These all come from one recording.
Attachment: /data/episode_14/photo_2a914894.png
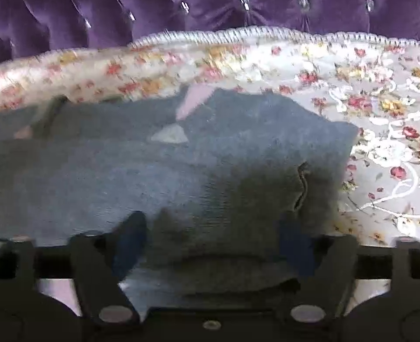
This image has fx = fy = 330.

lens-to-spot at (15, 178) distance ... 0.23 metres.
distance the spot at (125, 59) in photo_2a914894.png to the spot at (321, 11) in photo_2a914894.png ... 0.27 metres.
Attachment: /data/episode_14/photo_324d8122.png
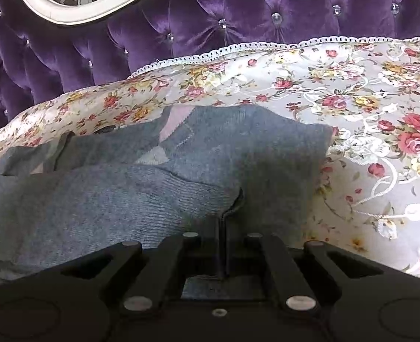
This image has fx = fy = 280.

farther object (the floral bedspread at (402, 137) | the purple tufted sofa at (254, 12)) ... The purple tufted sofa.
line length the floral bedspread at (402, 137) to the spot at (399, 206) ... 0.06 metres.
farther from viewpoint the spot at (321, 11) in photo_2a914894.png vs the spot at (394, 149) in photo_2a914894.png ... The spot at (321, 11) in photo_2a914894.png.
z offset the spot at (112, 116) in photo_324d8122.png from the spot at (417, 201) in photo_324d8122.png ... 0.21 metres.
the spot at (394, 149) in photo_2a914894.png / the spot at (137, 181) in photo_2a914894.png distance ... 0.18 metres.
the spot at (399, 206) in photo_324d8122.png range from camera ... 0.13 metres.
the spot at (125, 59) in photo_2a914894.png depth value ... 0.38 metres.
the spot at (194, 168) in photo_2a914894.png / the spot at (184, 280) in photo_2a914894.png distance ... 0.08 metres.
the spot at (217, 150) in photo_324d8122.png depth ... 0.19 metres.
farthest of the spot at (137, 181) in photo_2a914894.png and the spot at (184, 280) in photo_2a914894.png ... The spot at (137, 181) in photo_2a914894.png.
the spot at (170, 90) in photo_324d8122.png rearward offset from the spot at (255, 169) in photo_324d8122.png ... 0.15 metres.
